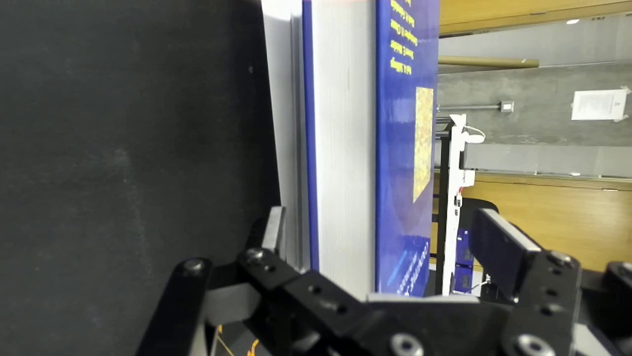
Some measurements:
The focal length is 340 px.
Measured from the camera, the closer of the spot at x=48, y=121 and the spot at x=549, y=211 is the spot at x=48, y=121.
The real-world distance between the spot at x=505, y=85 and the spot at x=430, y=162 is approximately 9.5 ft.
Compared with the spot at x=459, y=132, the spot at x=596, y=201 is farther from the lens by 3.7 ft.
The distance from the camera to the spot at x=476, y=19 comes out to 10.1 ft.
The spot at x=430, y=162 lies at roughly 0.9 ft from the camera.
